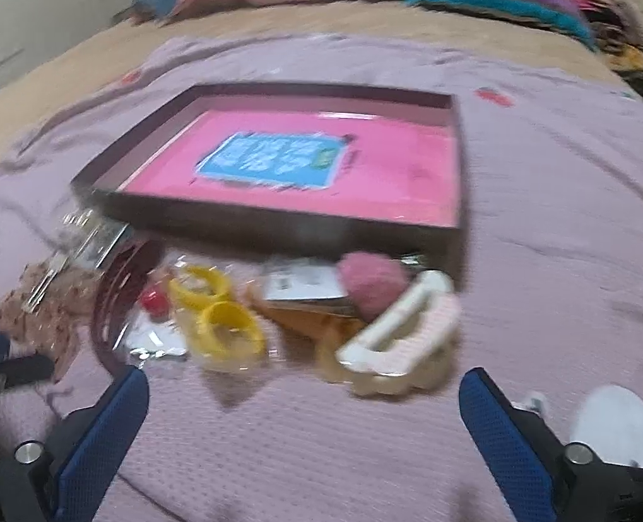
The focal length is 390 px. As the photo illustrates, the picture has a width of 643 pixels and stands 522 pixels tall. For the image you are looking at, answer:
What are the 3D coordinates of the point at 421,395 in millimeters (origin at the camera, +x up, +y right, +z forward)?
(-68, 51, 183)

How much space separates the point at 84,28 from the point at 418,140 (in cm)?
287.5

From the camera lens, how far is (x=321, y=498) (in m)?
0.149

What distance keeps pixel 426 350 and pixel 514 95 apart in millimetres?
432

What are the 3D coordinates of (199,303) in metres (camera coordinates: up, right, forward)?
(-0.023, -0.065, 0.198)

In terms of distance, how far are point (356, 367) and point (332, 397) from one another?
2.2 centimetres

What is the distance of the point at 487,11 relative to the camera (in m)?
0.918

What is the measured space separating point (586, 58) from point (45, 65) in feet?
5.660

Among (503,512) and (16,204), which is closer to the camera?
(503,512)

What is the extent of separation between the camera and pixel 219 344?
0.182 m

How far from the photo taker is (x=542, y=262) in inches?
9.19

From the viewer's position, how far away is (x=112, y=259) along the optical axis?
0.235m

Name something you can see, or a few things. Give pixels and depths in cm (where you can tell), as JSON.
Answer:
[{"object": "dark tray", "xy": [269, 223], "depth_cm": 23.8}, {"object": "yellow bangles", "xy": [221, 321]}, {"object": "pink scrunchie", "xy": [371, 280], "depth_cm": 20.6}, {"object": "bedspread", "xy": [592, 229], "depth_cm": 25.5}]

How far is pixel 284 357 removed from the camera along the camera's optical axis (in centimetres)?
20.3

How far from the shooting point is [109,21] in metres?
2.173

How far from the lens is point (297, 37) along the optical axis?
645 mm

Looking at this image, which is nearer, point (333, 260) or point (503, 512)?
point (503, 512)
